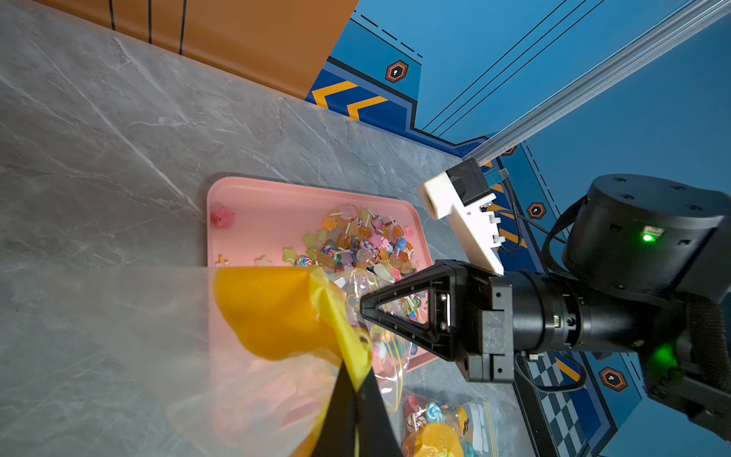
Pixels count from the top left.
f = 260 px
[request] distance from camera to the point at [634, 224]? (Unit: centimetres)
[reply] 14.9 cm
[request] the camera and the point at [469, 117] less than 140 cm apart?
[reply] Yep
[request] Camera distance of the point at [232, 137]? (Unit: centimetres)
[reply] 35.6 cm
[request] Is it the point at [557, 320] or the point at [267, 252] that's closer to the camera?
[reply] The point at [557, 320]
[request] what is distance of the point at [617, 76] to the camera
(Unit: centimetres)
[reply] 57.3 cm
